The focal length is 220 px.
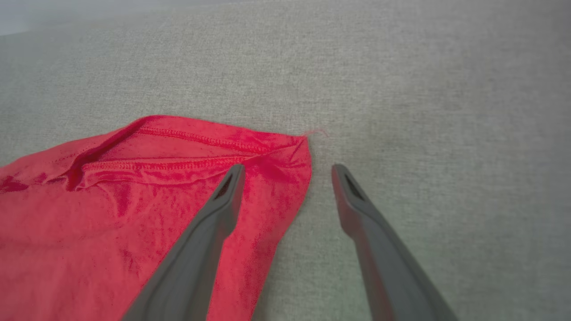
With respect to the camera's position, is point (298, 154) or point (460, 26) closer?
point (298, 154)

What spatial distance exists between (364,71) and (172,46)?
178 mm

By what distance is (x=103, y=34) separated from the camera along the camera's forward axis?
228 mm

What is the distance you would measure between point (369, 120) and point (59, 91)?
0.978ft

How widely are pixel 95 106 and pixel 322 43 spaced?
0.702 feet

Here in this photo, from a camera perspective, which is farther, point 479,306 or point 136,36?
point 136,36

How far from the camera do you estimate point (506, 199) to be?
134 millimetres

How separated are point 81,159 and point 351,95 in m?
0.223

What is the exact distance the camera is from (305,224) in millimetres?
146

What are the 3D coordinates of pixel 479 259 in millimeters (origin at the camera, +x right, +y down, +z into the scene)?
(121, 63, 129)

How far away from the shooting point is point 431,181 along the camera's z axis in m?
0.142

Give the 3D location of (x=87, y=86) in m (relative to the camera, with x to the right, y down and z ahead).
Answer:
(-0.194, -0.070, 0.206)

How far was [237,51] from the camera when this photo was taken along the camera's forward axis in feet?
0.629

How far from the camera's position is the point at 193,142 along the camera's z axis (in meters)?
0.169

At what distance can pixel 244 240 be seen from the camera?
0.144 m

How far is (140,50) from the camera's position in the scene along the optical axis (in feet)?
0.688

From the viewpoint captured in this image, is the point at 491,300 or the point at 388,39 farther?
the point at 388,39

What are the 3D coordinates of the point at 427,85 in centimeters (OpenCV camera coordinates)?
(10.7, -5.5, 16.0)

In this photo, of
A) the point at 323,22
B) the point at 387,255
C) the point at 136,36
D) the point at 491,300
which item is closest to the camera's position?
the point at 387,255

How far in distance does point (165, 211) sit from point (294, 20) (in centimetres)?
19.3

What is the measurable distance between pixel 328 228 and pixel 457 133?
0.111 metres

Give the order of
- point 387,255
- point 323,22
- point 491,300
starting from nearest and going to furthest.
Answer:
point 387,255 → point 491,300 → point 323,22

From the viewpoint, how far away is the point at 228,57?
0.627 feet
